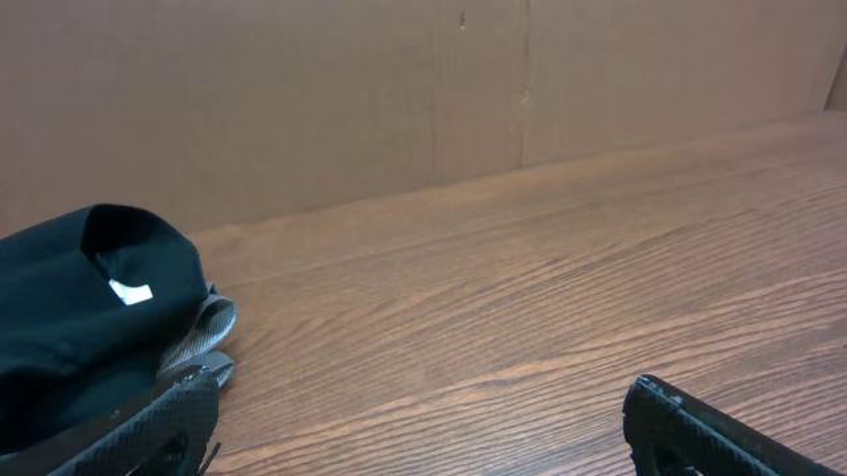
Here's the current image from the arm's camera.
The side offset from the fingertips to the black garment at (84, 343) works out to 17.6 cm left.
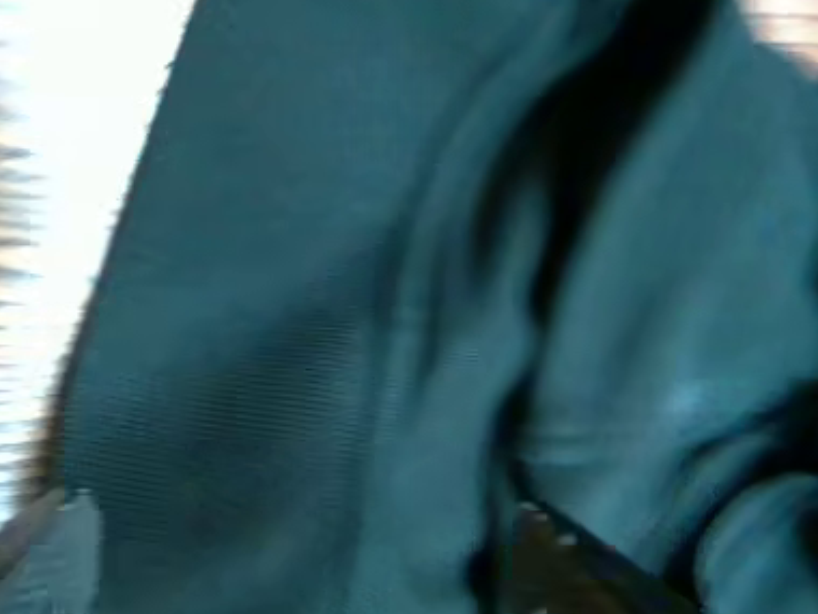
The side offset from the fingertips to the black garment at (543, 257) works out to 4.8 cm right.
